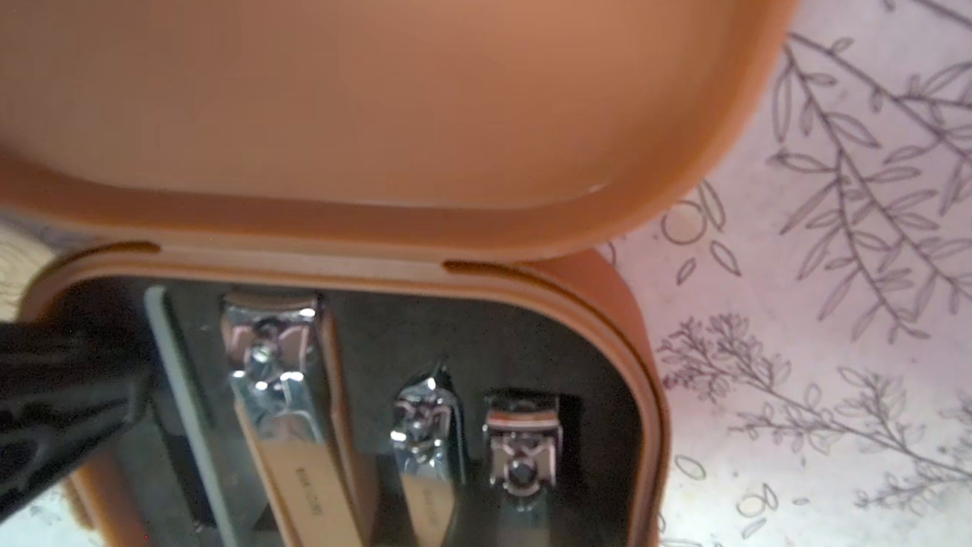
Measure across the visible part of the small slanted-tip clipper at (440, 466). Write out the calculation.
Real size ≈ 1.2 cm
Opposite edges: (398, 471), (463, 464)
Size in pixels = √((463 - 398)² + (471 - 464)²) = 65 px
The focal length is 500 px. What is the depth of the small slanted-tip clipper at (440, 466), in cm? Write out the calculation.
Depth = focal length · real size / size in pixels = 500 · 1.2 / 65 = 9.2 cm
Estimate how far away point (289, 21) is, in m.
0.07
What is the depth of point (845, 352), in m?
0.09
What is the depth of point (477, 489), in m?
0.09
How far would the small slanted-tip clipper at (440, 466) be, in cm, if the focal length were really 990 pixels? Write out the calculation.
Depth = focal length · real size / size in pixels = 990 · 1.2 / 65 = 18.3 cm
